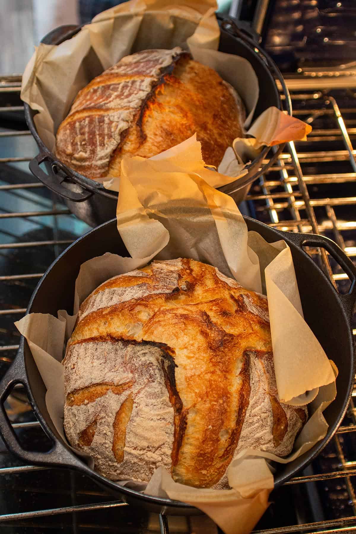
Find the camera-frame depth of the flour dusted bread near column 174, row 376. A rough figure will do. The camera is 60 centimeters from the flour dusted bread near column 174, row 376.
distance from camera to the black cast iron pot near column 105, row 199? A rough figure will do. 71 centimeters, roughly.
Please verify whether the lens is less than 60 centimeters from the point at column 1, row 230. Nope.
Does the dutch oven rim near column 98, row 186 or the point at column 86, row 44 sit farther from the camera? It's the point at column 86, row 44.
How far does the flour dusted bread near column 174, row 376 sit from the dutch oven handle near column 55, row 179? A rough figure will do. That's roughly 26 centimeters.
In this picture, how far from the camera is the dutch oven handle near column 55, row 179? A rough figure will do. 73 centimeters from the camera.
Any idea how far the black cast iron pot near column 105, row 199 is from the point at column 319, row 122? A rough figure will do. That's roughly 38 centimeters.
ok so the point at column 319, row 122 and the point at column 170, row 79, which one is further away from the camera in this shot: The point at column 319, row 122 is deeper.
